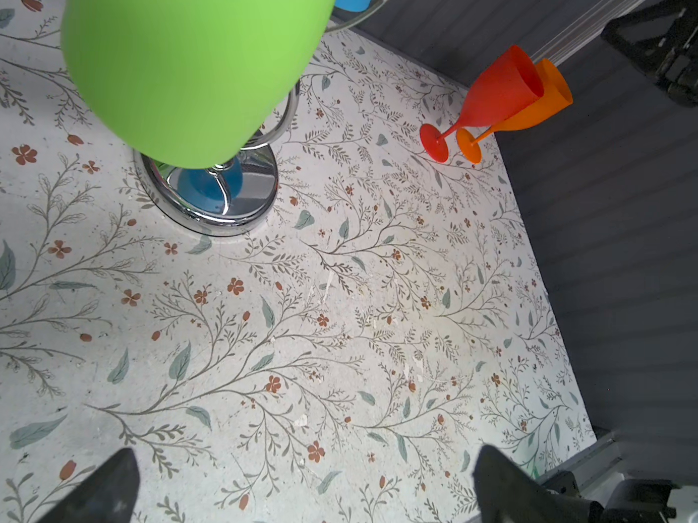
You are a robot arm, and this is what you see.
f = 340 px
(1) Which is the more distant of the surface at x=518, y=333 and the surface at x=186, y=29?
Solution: the surface at x=518, y=333
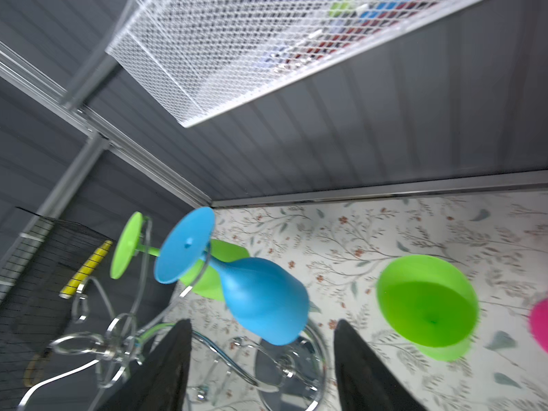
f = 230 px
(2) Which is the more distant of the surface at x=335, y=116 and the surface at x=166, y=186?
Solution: the surface at x=166, y=186
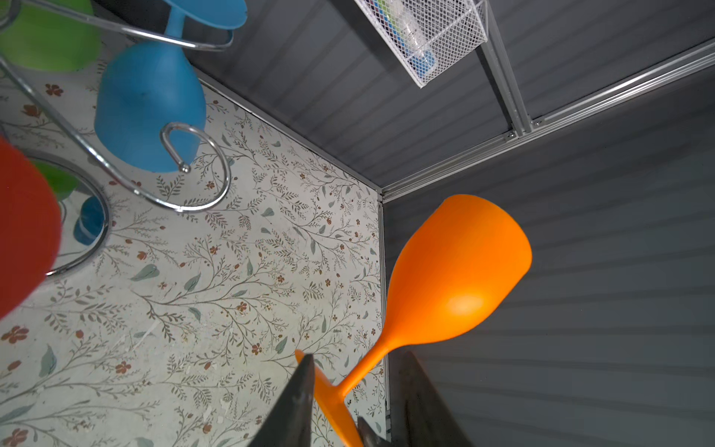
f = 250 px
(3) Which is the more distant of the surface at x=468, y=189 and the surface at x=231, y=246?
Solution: the surface at x=468, y=189
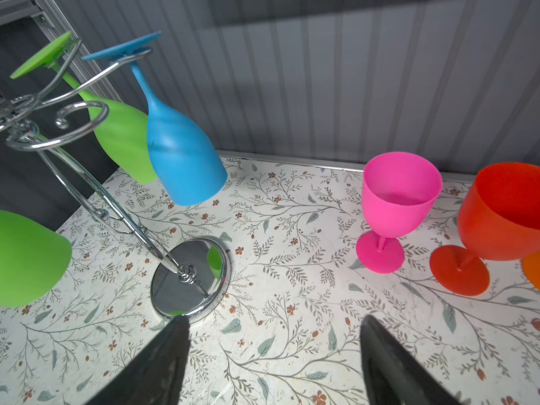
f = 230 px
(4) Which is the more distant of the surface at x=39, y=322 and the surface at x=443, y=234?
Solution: the surface at x=39, y=322
